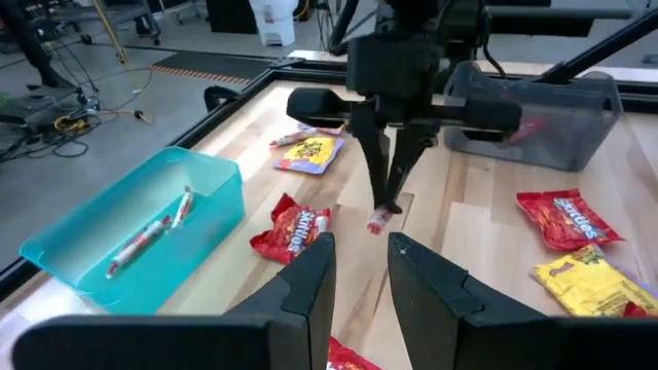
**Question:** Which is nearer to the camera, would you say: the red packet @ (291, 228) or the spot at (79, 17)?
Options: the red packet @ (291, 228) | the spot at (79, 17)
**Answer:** the red packet @ (291, 228)

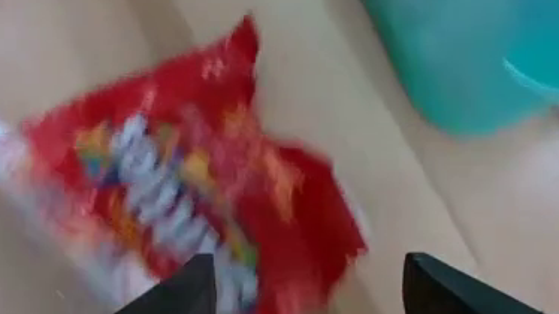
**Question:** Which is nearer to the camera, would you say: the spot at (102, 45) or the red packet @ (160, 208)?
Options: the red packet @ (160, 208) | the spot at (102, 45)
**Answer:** the red packet @ (160, 208)

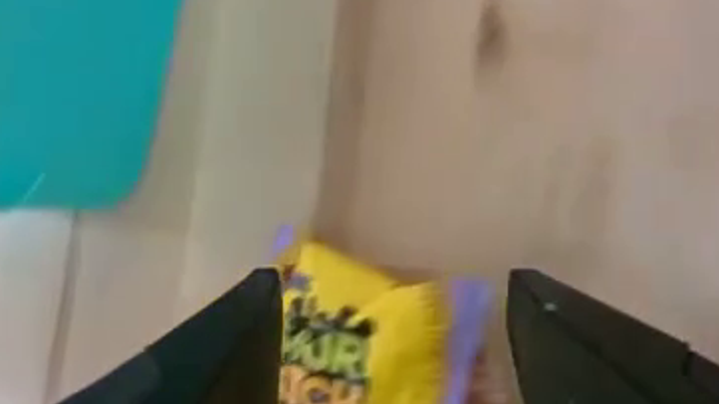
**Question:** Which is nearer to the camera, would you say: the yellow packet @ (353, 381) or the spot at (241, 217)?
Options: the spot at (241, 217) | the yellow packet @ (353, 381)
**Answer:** the yellow packet @ (353, 381)

